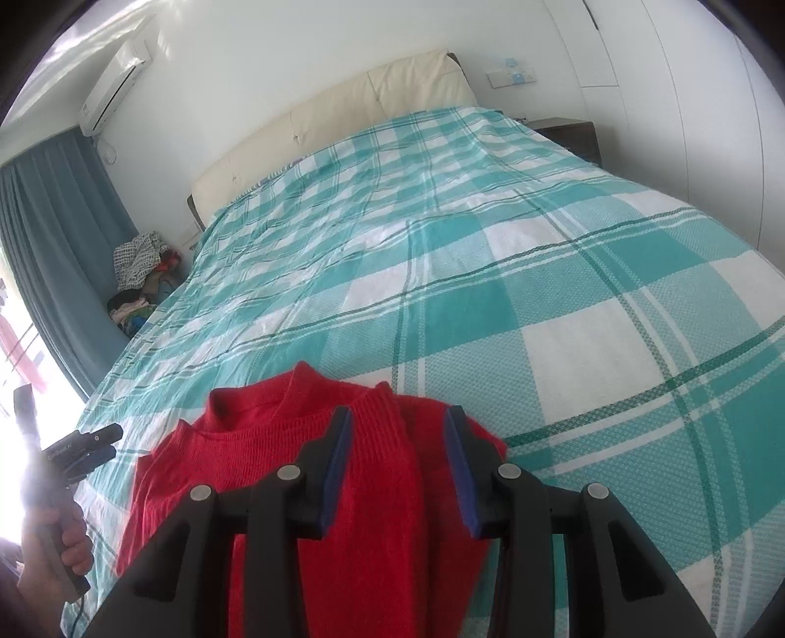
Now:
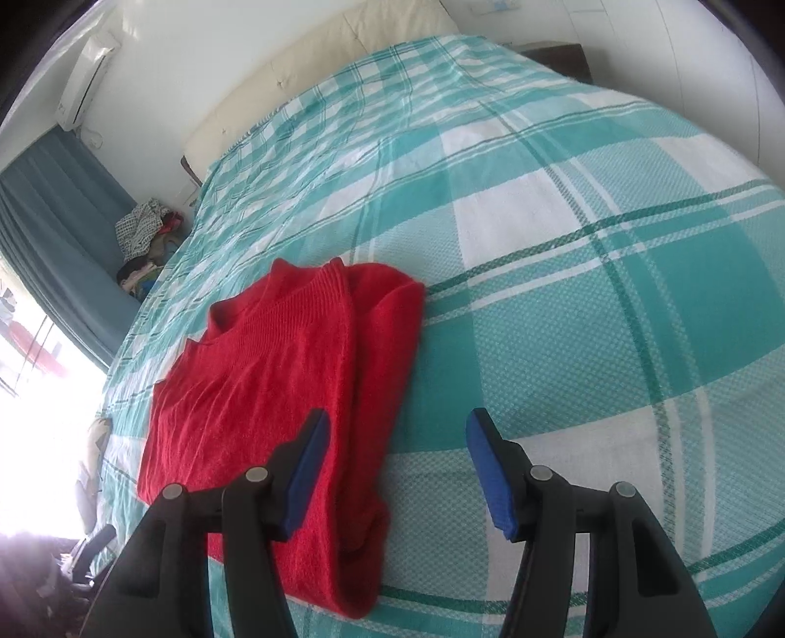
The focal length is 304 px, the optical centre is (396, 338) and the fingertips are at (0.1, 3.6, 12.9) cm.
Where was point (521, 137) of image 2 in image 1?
[581, 249]
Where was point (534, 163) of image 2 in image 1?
[604, 289]
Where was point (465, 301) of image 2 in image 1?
[547, 462]
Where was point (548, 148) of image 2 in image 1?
[616, 270]
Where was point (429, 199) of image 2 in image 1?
[490, 320]
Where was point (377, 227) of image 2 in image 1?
[425, 345]
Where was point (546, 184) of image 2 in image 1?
[623, 320]
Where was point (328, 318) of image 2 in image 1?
[382, 467]
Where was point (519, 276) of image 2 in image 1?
[607, 438]
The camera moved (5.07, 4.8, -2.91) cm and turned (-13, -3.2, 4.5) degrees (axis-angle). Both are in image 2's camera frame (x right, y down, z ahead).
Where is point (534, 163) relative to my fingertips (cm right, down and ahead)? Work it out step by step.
Same point in image 1: (604, 289)
Lens distortion: too large to triangulate
Depth ≈ 18.8 cm
Right of the camera ≈ 10.6 cm
Down from the camera ≈ -13.5 cm
Offset = (right, down, depth) − fingertips = (10.6, -13.5, 18.8) − (0.1, 3.6, 12.9) = (10.5, -17.1, 5.9) cm
Between the fingers? no
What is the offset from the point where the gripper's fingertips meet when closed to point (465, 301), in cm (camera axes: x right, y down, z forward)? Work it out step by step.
Same point in image 1: (547, 462)
Lens distortion: too large to triangulate
Depth ≈ 16.6 cm
Right of the camera ≈ 3.9 cm
Down from the camera ≈ -2.1 cm
Offset = (right, down, depth) − fingertips = (3.9, -2.1, 16.6) − (0.1, 3.6, 12.9) = (3.8, -5.7, 3.7) cm
Between the fingers? no
